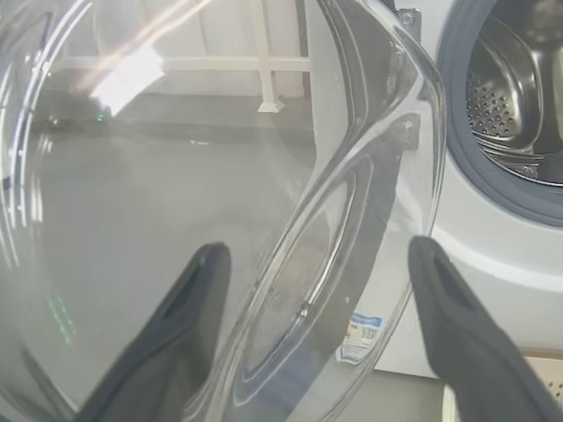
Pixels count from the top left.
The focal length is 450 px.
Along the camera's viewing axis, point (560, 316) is 0.508 m out.
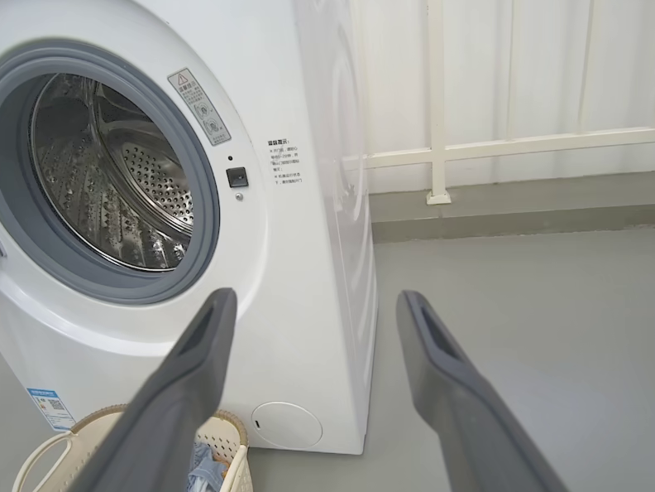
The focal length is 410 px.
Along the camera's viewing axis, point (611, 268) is 0.982 m out.
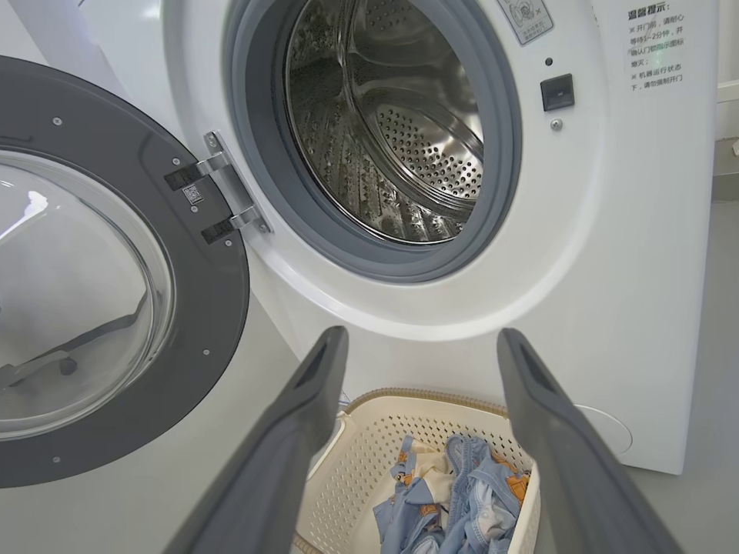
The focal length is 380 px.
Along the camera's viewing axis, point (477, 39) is 0.260 m out.
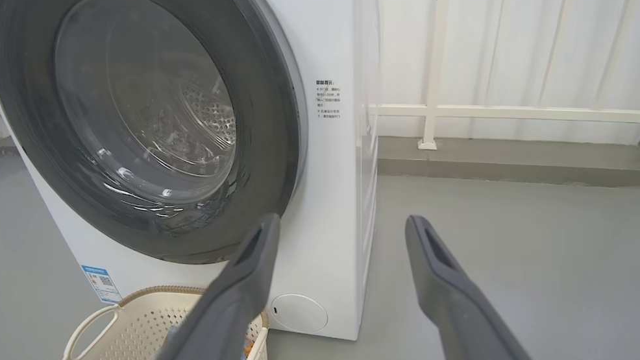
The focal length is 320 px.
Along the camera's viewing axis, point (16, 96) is 0.449 m out.
